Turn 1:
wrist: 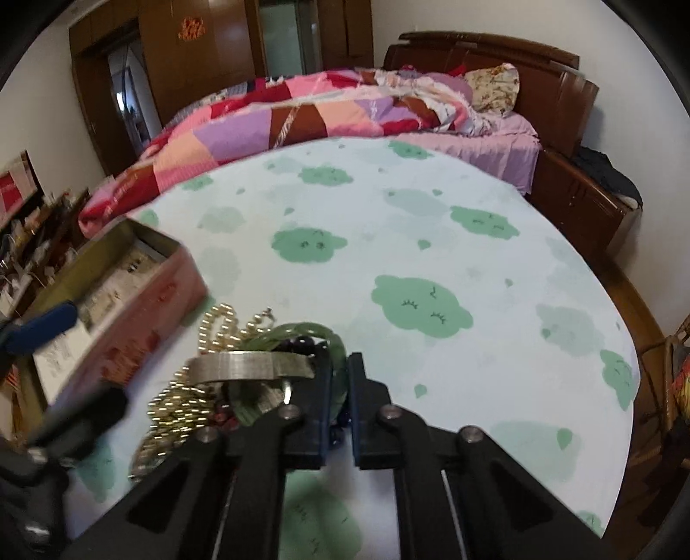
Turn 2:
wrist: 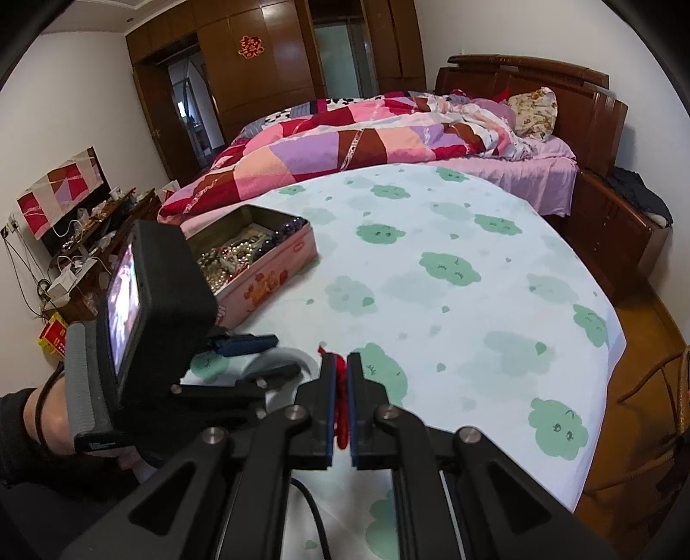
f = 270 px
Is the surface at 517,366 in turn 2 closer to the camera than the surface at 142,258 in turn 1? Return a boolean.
True
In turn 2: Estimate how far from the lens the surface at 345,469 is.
About 5.9 in
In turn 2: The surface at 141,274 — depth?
About 3.2 in
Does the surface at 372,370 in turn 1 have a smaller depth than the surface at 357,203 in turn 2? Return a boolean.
True
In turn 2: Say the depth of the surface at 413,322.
About 9.2 in
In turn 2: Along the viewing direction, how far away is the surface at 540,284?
About 8.8 in
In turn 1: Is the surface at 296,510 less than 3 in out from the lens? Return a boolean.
False
